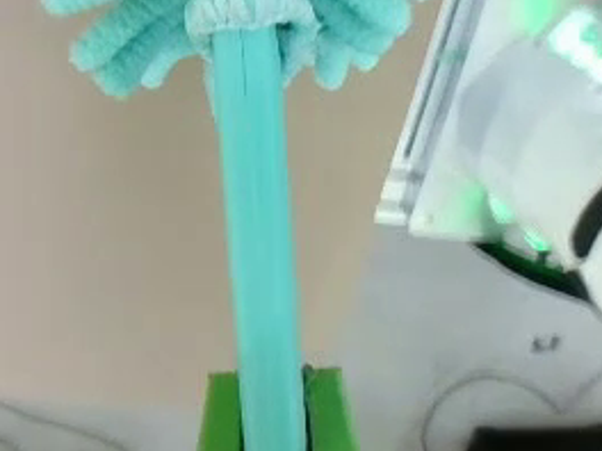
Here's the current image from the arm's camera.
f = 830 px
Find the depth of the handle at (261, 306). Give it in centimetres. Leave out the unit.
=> 11.7
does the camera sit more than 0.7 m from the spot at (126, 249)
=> no
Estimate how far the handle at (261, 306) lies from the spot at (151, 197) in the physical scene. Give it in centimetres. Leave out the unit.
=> 36.8
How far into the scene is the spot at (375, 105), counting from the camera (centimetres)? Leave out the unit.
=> 47.5
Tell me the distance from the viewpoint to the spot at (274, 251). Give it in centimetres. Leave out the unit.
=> 11.6
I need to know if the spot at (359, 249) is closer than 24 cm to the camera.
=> no
